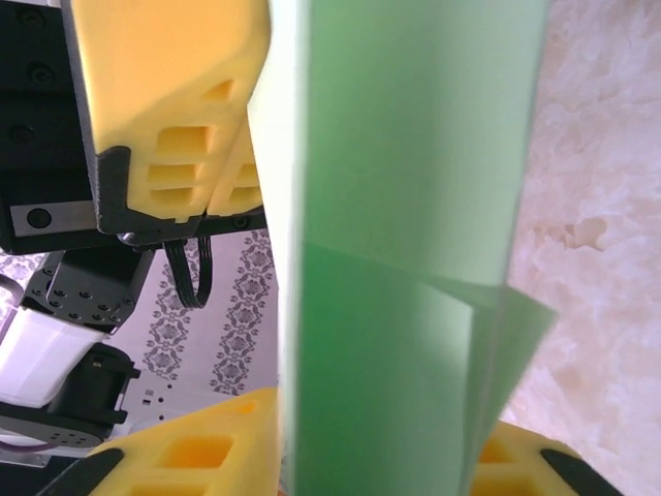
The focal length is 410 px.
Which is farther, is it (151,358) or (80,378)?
(151,358)

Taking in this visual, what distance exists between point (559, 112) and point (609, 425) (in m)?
0.27

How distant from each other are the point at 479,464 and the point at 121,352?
0.46m

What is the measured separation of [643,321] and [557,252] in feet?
0.31

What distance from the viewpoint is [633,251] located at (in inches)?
10.98

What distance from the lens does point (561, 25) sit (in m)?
0.41

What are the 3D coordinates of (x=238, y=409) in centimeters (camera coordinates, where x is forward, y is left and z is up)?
(7.8, 1.8, -3.0)

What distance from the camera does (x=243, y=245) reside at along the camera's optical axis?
760 mm

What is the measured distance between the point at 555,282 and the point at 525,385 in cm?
9.1

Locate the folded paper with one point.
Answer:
[403, 207]

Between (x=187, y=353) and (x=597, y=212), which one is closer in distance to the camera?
(x=597, y=212)

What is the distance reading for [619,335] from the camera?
27.4cm

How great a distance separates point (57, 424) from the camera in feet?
1.24

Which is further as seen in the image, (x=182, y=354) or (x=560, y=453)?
(x=182, y=354)

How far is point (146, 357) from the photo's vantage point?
72.6cm

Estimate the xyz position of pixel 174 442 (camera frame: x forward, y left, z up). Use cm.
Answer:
(6.8, 2.7, -3.2)

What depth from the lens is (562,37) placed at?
1.312ft

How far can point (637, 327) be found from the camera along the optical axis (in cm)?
26.4
